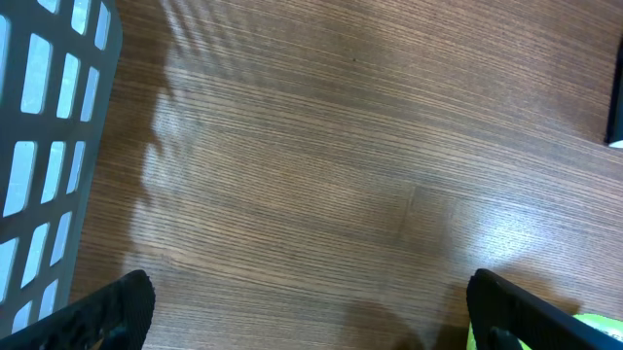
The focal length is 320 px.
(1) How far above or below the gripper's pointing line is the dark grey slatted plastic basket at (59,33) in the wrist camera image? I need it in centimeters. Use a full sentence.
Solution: Looking through the wrist camera, the vertical separation between the gripper's forward line and the dark grey slatted plastic basket at (59,33) is 6.8 centimetres up.
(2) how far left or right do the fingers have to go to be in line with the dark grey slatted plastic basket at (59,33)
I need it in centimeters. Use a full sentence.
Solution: Lining my fingers up with the dark grey slatted plastic basket at (59,33) takes a sideways move of 10.9 centimetres to the left.
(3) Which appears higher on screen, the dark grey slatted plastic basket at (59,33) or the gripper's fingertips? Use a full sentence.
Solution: The dark grey slatted plastic basket at (59,33) is higher in the frame.
